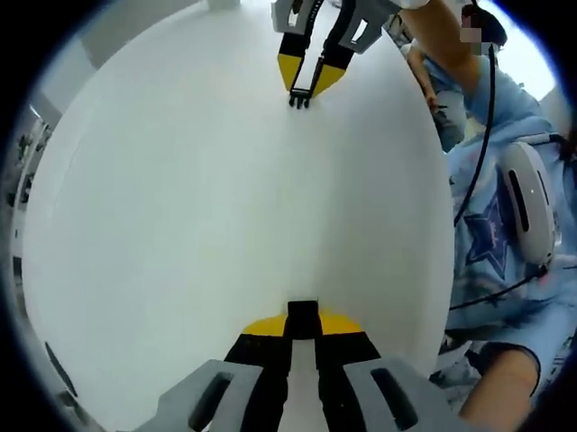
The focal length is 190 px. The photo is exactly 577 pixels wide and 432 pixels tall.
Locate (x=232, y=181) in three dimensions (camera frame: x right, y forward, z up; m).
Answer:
(-0.046, 0.128, 0.032)

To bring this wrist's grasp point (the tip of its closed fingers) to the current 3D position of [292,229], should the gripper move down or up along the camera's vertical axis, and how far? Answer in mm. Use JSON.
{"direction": "up", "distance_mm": 48}

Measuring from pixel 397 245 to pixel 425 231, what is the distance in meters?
0.033

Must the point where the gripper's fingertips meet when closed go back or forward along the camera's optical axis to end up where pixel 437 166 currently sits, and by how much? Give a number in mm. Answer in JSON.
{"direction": "forward", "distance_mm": 24}

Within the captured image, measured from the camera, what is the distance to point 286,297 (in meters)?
0.114

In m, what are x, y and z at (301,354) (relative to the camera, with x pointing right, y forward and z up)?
(0.003, 0.106, -0.085)

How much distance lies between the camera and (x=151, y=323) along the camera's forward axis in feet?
0.328

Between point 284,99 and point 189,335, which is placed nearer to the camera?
point 189,335

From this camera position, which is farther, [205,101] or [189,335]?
[205,101]

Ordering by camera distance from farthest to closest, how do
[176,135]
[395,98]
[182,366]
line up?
1. [395,98]
2. [176,135]
3. [182,366]

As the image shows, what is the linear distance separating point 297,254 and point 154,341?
5.31 inches

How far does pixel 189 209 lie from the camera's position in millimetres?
121

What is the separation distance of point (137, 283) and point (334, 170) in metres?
0.178

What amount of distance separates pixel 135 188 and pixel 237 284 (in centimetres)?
12.6

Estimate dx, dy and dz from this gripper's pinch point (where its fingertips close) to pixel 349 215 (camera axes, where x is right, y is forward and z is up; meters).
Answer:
(0.039, 0.004, 0.058)

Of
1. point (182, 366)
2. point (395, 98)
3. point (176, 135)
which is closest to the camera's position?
point (182, 366)

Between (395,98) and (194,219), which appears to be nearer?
(194,219)

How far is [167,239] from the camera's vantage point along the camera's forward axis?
11.5 cm

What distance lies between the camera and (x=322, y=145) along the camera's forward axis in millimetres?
140

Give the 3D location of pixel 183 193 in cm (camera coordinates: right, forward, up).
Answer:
(-8.5, 12.3, 2.5)

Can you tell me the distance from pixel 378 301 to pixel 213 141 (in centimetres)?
17.5

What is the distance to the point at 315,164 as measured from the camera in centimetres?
13.5

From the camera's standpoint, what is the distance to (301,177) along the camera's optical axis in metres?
0.132

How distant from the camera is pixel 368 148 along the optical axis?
14.3 centimetres

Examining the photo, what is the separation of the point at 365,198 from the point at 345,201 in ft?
0.053

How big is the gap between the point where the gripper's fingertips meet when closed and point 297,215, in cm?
5.8

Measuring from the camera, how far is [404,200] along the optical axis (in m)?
0.135
